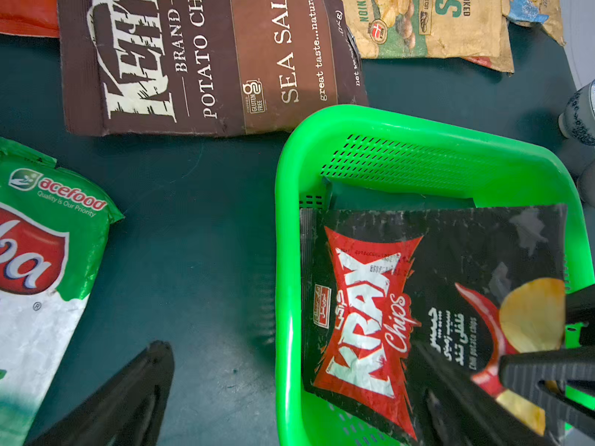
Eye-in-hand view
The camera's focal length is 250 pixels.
### Does the camera see the green basket at pixel (286, 231) at a greater distance than the black-red Krax bag at pixel (382, 309)? Reply YES or NO.
NO

### The white-green bag at pixel (7, 288) and the spot at (156, 401): which one is nearer to the camera?
The spot at (156, 401)

### How far does the camera sit from the spot at (222, 69)? A rough figure will do.
239 mm

### Can you estimate how far the white-green bag at pixel (7, 288) is from the black-red Krax bag at pixel (382, 309)? A rough figure will do.
270 mm

